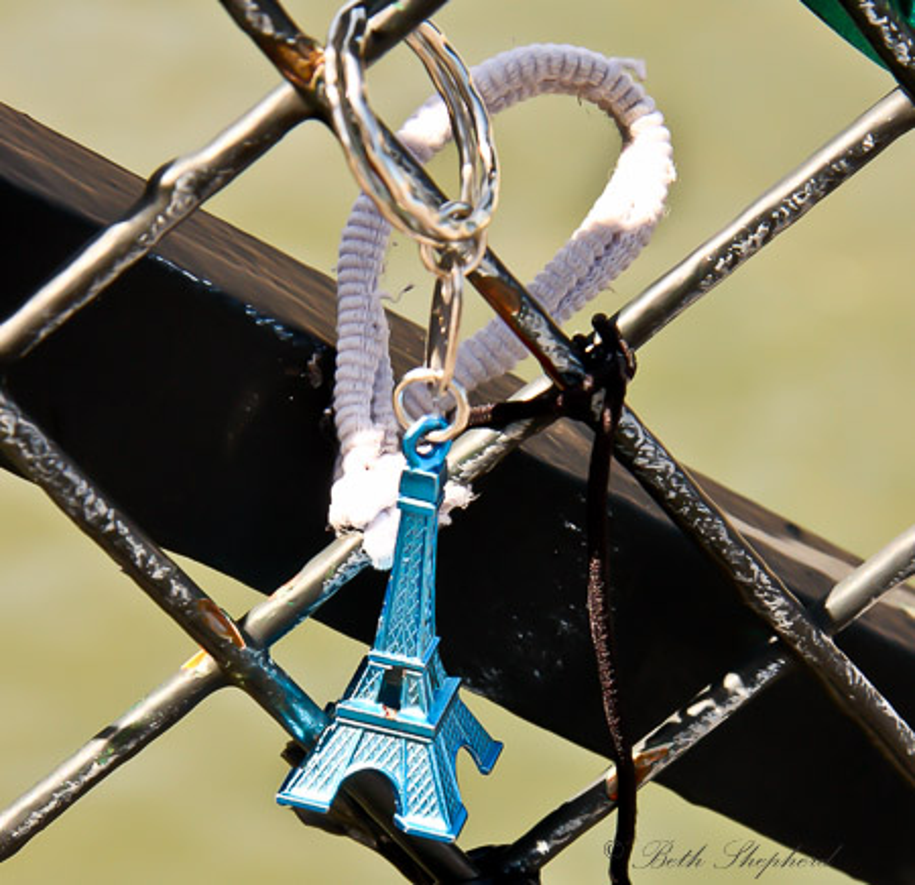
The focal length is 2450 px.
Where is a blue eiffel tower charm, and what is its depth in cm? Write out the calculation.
Pixel: (403, 682)
Opposite edges: (395, 820), (428, 418)
Span in pixels = sqrt((428 - 395)^2 + (820 - 418)^2) = 403 px
Physical span: about 3.9 cm
Distance from the camera = focal length * physical span / span in pixels = 2450 * 3.9 / 403 = 23.7 cm
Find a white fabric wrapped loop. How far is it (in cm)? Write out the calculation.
Pixel: (550, 285)
Opposite edges: (330, 517), (631, 62)
Span in pixels = sqrt((631 - 330)^2 + (517 - 62)^2) = 546 px
Physical span: about 5.7 cm
Distance from the camera = focal length * physical span / span in pixels = 2450 * 5.7 / 546 = 25.6 cm
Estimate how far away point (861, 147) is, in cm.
24.0
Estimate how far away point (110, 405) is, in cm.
25.5
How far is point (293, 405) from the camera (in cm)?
25.9
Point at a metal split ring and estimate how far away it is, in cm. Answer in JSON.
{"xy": [450, 389], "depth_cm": 22.8}
